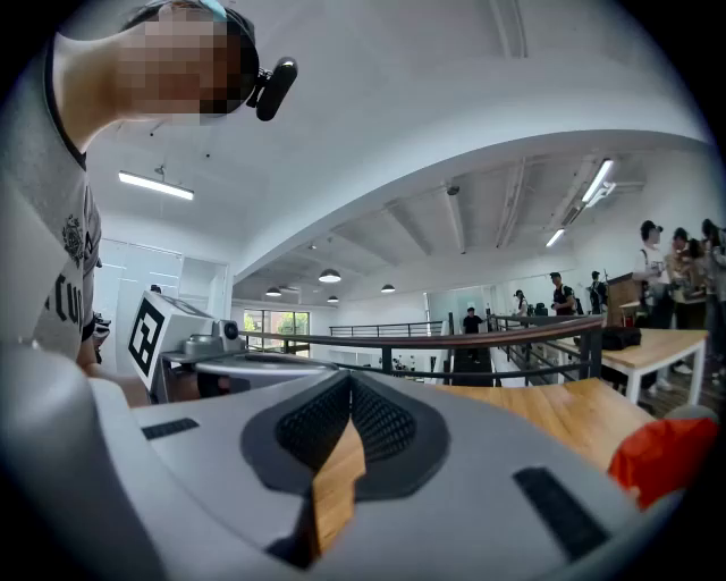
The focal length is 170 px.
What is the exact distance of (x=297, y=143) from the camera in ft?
6.068

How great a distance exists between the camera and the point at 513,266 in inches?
167.29

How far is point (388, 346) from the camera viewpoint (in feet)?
3.588

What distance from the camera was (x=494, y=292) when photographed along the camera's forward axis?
15.348 feet

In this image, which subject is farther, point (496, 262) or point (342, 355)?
point (342, 355)

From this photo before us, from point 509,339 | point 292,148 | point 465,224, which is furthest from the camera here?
point 465,224

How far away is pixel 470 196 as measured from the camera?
9.591ft

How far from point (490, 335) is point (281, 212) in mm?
2578

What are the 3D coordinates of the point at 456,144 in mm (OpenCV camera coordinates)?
(709, -995, 869)

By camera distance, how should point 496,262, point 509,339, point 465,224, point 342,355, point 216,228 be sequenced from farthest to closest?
point 342,355, point 496,262, point 465,224, point 216,228, point 509,339

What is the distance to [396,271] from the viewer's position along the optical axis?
246.66 inches

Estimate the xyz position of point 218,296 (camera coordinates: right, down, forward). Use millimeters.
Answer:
(-2796, 163, 3012)

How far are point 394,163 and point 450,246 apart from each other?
194.11 inches

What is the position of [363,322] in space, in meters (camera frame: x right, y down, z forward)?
(0.380, 1.323, 6.573)

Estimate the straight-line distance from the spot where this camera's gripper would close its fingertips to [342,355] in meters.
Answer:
7.646

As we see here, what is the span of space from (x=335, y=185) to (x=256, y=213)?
7.004ft

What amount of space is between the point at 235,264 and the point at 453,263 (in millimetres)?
6222

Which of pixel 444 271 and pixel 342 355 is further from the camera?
pixel 342 355

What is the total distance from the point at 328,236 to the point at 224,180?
2570mm

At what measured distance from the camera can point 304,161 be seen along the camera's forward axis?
198.1 centimetres

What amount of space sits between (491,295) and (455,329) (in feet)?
5.426

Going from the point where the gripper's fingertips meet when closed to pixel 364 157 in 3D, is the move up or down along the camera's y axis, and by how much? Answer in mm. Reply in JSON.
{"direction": "up", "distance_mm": 1279}

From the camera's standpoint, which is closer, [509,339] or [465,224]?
[509,339]

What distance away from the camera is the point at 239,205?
294.7 centimetres

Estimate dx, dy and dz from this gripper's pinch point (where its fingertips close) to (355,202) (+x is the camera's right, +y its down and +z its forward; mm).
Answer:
(23, -801, 1287)

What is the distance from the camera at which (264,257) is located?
240.2cm

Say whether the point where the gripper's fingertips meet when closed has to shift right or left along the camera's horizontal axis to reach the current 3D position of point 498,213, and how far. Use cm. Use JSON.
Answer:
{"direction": "right", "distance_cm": 353.5}
